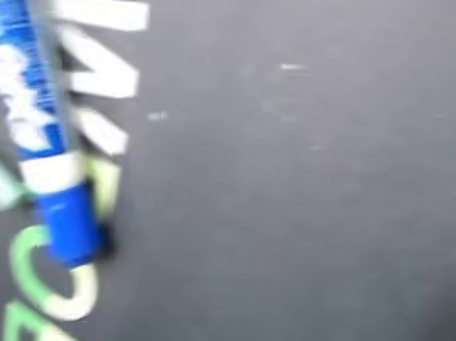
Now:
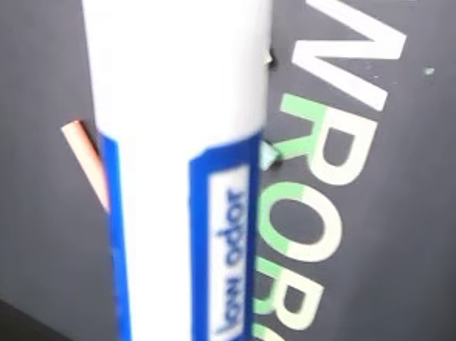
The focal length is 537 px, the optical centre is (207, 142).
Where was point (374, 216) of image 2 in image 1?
[122, 273]
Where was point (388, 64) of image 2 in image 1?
[123, 103]
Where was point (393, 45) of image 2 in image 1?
[125, 81]
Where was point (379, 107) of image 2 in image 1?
[121, 150]
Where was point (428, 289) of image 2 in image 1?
out of view
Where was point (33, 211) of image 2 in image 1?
out of view
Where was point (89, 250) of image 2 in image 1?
out of view
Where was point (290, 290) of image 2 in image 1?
out of view
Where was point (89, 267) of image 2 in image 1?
out of view
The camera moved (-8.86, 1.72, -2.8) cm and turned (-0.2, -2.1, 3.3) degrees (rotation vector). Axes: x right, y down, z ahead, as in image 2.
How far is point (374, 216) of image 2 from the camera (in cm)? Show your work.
Same point in image 1: (122, 273)
Lens distortion: small
With the camera's turn undone = (122, 273) rotated by (0.2, 2.1, -3.3) degrees = (150, 274)
Disparity in x = 150 - 374 = -224 px
Pixels from centre = 150 - 207 = -57 px
Depth = (focal length * move right - pixels from centre * move ahead) / disparity = (537 * (-8.86) - (-57) * (-2.8)) / (-224) = (-4757.82 - 159.6) / (-224) = -4917.42 / (-224) = 22.0 cm
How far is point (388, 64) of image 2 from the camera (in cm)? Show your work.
Same point in image 1: (123, 103)
Lens distortion: small
With the camera's turn undone = (123, 103) rotated by (0.2, 2.1, -3.3) degrees = (141, 106)
Disparity in x = 141 - 388 = -247 px
Pixels from centre = 141 - 207 = -66 px
Depth = (focal length * move right - pixels from centre * move ahead) / disparity = (537 * (-8.86) - (-66) * (-2.8)) / (-247) = (-4757.82 - 184.8) / (-247) = -4942.62 / (-247) = 20.0 cm
